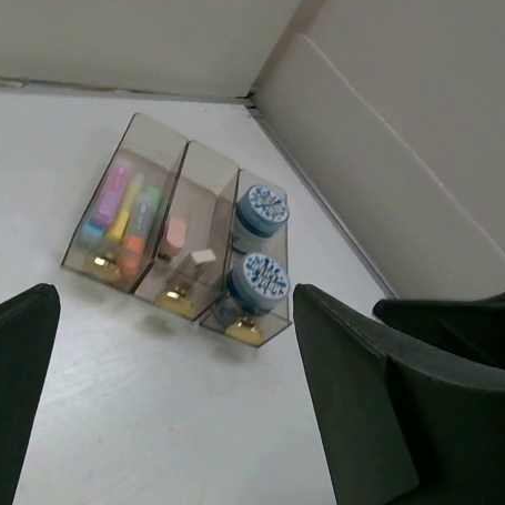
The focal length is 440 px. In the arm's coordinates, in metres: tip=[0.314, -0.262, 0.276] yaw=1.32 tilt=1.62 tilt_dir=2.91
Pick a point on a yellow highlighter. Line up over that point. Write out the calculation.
Yellow highlighter: pixel (123, 216)
Spot straight below the gripper: (30, 477)
Offset right in the picture: about 0.036 m
Offset up in the picture: about 0.267 m
Picture right, in the arm's axes = (cos(yaw), sin(yaw)) = (cos(1.32), sin(1.32)) = (0.248, 0.969)
Picture up, in the arm's axes = (-sin(yaw), cos(yaw)) = (-0.969, 0.248)
Move = offset right * picture right + offset up * picture up = 0.036 * (0.248, 0.969) + 0.267 * (-0.969, 0.248) = (-0.250, 0.101) m
New position = tip + move = (0.314, -0.262) + (-0.250, 0.101) = (0.064, -0.161) m
Distance to move = sqrt((-0.250)^2 + 0.101^2) = 0.270 m
Lined up before moving (within 0.02 m)? 0.270 >= 0.02, so no
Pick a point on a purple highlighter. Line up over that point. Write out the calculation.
Purple highlighter: pixel (118, 177)
Spot straight below the gripper: (30, 477)
Offset right in the picture: about 0.020 m
Offset up in the picture: about 0.323 m
Picture right, in the arm's axes = (cos(yaw), sin(yaw)) = (cos(1.32), sin(1.32)) = (0.248, 0.969)
Picture up, in the arm's axes = (-sin(yaw), cos(yaw)) = (-0.969, 0.248)
Move = offset right * picture right + offset up * picture up = 0.020 * (0.248, 0.969) + 0.323 * (-0.969, 0.248) = (-0.308, 0.099) m
New position = tip + move = (0.314, -0.262) + (-0.308, 0.099) = (0.006, -0.163) m
Distance to move = sqrt((-0.308)^2 + 0.099^2) = 0.324 m
Lined up before moving (within 0.02 m)? 0.324 >= 0.02, so no
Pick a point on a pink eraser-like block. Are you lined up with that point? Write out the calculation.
Pink eraser-like block: pixel (174, 230)
Spot straight below the gripper: (30, 477)
Offset right in the picture: about 0.092 m
Offset up in the picture: about 0.257 m
Picture right, in the arm's axes = (cos(yaw), sin(yaw)) = (cos(1.32), sin(1.32)) = (0.248, 0.969)
Picture up, in the arm's axes = (-sin(yaw), cos(yaw)) = (-0.969, 0.248)
Move = offset right * picture right + offset up * picture up = 0.092 * (0.248, 0.969) + 0.257 * (-0.969, 0.248) = (-0.226, 0.153) m
New position = tip + move = (0.314, -0.262) + (-0.226, 0.153) = (0.088, -0.109) m
Distance to move = sqrt((-0.226)^2 + 0.153^2) = 0.273 m
Lined up (within 0.02 m)? 0.273 >= 0.02, so no
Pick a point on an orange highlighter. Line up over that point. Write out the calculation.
Orange highlighter: pixel (145, 205)
Spot straight below the gripper: (30, 477)
Offset right in the picture: about 0.060 m
Offset up in the picture: about 0.296 m
Picture right, in the arm's axes = (cos(yaw), sin(yaw)) = (cos(1.32), sin(1.32)) = (0.248, 0.969)
Picture up, in the arm's axes = (-sin(yaw), cos(yaw)) = (-0.969, 0.248)
Move = offset right * picture right + offset up * picture up = 0.060 * (0.248, 0.969) + 0.296 * (-0.969, 0.248) = (-0.272, 0.132) m
New position = tip + move = (0.314, -0.262) + (-0.272, 0.132) = (0.042, -0.130) m
Distance to move = sqrt((-0.272)^2 + 0.132^2) = 0.302 m
Lined up before moving (within 0.02 m)? 0.302 >= 0.02, so no
